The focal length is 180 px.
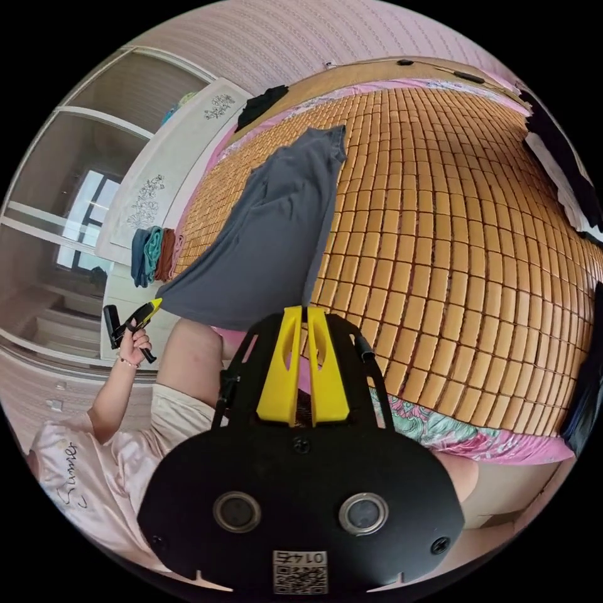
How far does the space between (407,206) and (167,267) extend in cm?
98.0

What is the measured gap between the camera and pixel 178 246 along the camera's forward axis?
2.371ft

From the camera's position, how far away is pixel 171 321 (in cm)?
129.6

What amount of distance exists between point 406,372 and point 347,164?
1.221 ft

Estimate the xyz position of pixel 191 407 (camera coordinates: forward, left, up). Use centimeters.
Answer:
(32.2, 25.7, -22.9)

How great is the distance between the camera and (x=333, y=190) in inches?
10.55

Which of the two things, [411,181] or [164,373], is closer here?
[411,181]

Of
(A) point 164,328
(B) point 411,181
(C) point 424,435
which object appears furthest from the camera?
(A) point 164,328

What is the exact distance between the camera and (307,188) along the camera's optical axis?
0.994 feet

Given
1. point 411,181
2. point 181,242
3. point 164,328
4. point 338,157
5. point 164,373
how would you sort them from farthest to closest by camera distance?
point 164,328, point 181,242, point 164,373, point 338,157, point 411,181

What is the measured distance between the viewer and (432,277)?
0.173 metres

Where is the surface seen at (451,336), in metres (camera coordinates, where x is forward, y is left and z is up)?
(0.151, -0.164, -0.031)

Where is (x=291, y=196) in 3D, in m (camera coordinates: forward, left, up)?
(0.317, 0.023, 0.227)

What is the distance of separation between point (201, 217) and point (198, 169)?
674mm

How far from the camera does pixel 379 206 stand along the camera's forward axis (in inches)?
8.70

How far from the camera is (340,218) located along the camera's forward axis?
0.259 metres

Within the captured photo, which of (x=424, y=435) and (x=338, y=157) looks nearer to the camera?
(x=424, y=435)

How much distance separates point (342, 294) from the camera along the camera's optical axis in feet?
0.769

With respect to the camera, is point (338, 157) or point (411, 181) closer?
point (411, 181)

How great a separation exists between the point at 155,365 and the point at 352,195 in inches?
71.69

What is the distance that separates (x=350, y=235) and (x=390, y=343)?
162 millimetres

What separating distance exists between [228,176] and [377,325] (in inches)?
32.68

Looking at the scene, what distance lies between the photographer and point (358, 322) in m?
0.216
